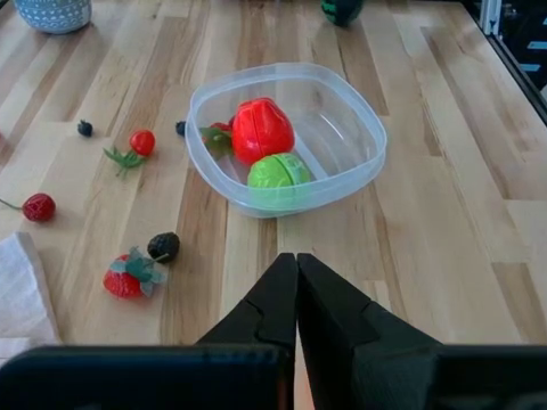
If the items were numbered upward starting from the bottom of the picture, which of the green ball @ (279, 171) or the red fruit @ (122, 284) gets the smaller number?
the red fruit
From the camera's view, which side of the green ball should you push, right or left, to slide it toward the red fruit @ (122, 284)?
right
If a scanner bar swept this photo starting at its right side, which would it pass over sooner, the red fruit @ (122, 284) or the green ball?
the green ball
